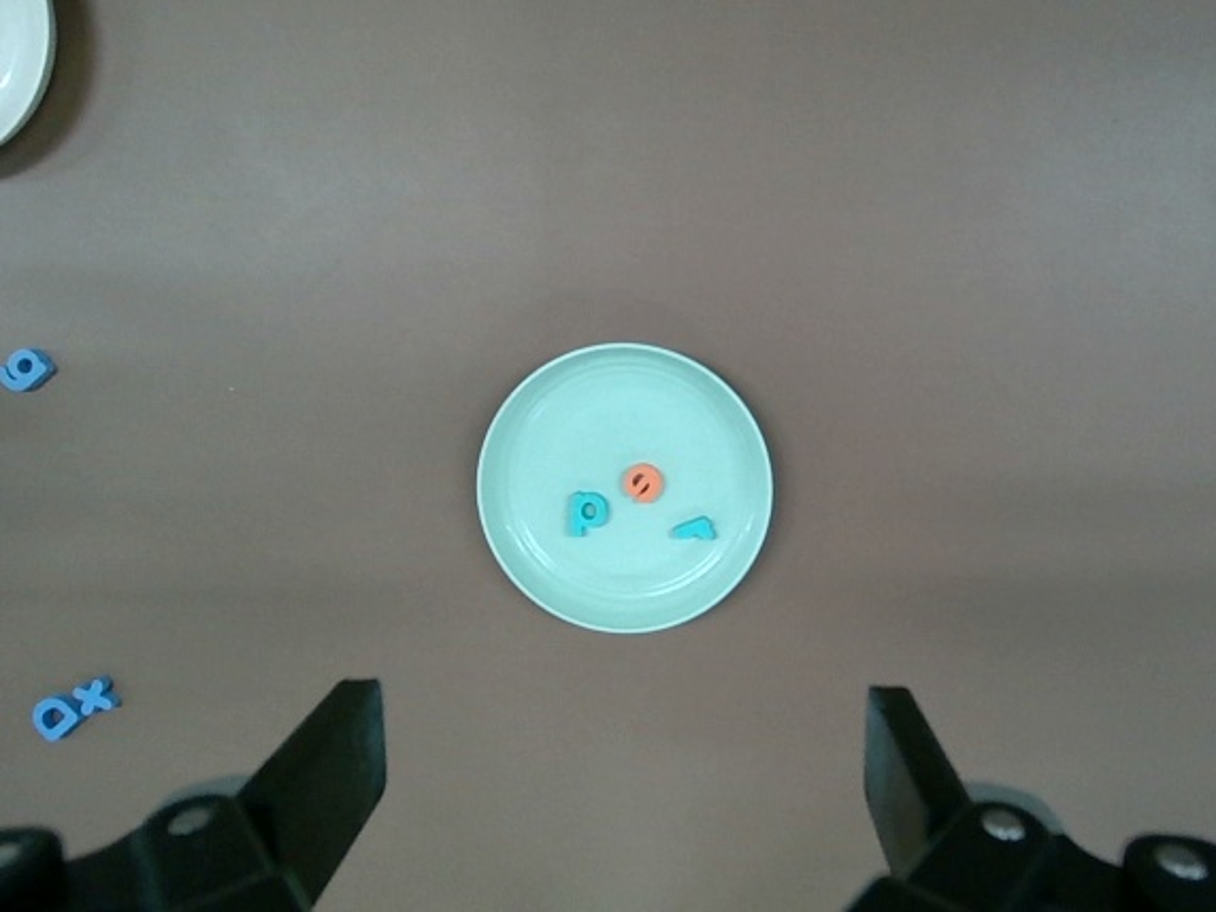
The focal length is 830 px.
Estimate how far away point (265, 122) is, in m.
0.556
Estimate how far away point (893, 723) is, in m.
0.131
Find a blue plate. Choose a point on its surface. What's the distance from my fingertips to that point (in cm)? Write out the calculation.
Where the fingertips would meet: at (632, 704), depth ≈ 16.4 cm
Blue plate: at (622, 465), depth ≈ 56.9 cm
Ahead = object depth - fingertip depth = 56.9 - 16.4 = 40.5 cm
Right of the fingertips ≈ -3.3 cm
Down from the fingertips ≈ -1.7 cm
Straight-line distance = sqrt(ahead^2 + right^2 + down^2) = sqrt(40.5^2 + (-3.3)^2 + (-1.7)^2) = 40.7 cm
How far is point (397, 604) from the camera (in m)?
0.596
